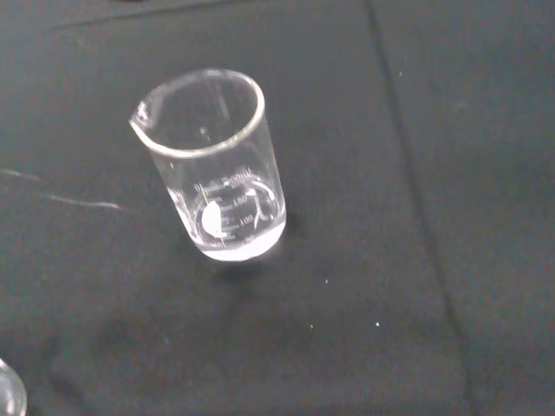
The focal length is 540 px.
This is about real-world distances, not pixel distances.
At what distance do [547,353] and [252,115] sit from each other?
0.197 metres

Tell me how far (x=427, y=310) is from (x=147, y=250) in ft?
0.588

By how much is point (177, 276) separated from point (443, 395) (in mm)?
168

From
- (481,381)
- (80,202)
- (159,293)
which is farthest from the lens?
(80,202)

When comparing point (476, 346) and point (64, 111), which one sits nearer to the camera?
point (476, 346)

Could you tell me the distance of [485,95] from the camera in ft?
1.325

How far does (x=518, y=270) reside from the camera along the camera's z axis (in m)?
0.307

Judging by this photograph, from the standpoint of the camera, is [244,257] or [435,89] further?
[435,89]

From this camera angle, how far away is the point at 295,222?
353mm

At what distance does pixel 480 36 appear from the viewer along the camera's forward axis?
1.485ft

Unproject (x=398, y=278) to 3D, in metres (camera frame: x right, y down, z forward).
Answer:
(0.070, 0.041, 0.315)

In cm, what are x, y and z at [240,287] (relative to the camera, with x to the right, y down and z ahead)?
(-2.2, 4.8, 32.8)

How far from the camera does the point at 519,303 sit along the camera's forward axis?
0.962 ft

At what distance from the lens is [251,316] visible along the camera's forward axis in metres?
0.313

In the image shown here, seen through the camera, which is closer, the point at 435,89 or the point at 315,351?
the point at 315,351

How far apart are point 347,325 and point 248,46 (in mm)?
294

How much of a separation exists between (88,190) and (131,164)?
36 millimetres

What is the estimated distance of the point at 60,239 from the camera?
1.235 feet

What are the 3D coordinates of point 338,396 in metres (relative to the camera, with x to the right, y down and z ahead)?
(0.031, 0.095, 0.276)

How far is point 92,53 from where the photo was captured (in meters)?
0.528

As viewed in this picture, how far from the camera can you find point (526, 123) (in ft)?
1.244

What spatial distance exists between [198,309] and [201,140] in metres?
0.102

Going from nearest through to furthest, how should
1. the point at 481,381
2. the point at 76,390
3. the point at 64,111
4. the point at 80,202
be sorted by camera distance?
the point at 481,381 < the point at 76,390 < the point at 80,202 < the point at 64,111
